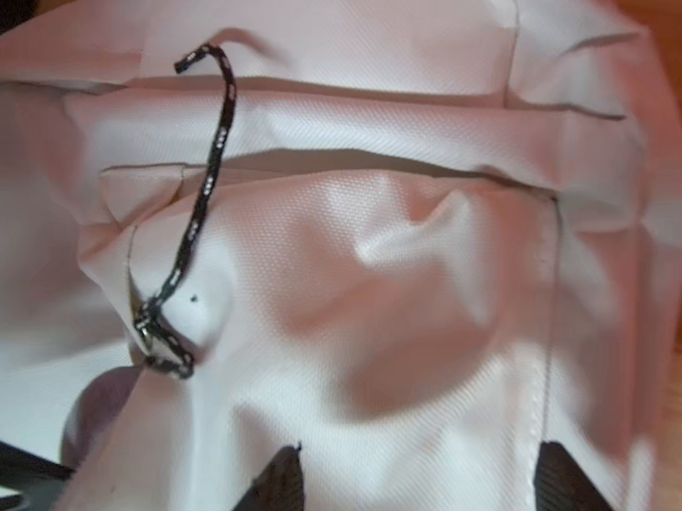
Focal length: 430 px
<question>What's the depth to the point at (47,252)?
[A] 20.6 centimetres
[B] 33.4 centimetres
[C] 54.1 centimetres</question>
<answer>A</answer>
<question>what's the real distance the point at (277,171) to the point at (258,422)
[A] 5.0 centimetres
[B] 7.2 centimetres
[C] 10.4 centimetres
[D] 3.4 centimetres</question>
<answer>B</answer>
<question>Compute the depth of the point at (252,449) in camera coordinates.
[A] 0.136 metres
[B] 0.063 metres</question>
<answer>A</answer>
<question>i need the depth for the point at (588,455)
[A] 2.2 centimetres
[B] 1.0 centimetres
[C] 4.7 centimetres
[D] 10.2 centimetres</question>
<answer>D</answer>
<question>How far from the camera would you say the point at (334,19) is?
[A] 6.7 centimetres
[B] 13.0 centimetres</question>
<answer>B</answer>
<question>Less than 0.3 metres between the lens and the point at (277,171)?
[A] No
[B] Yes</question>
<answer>B</answer>
